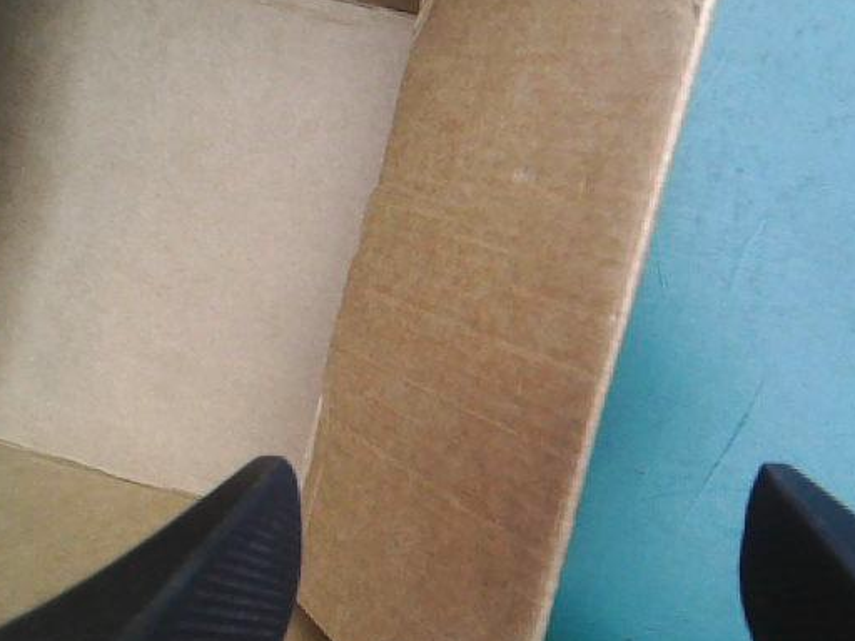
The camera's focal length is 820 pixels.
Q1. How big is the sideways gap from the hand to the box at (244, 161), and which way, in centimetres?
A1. Left by 9.2 cm

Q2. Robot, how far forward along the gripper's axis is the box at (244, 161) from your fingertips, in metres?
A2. 0.175 m

